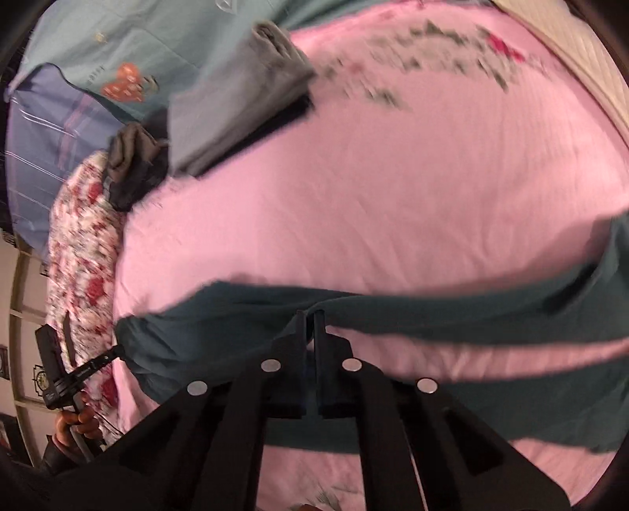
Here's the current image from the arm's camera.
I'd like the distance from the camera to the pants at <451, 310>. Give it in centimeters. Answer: 14.1 centimeters
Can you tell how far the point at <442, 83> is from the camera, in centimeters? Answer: 19.2 centimeters
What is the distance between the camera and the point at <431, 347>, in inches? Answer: 5.6 inches
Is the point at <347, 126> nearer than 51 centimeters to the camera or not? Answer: Yes
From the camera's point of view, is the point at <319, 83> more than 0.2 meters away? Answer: Yes
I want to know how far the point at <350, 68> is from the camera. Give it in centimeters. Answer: 26.1 centimeters
